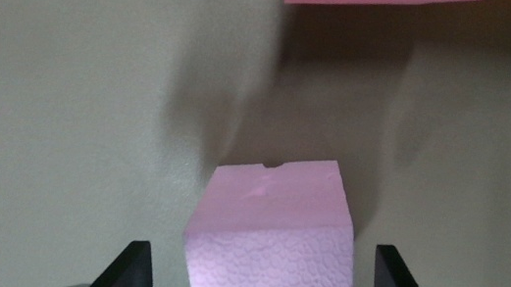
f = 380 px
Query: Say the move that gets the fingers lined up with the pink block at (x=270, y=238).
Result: right by 0.4 centimetres, up by 2.4 centimetres
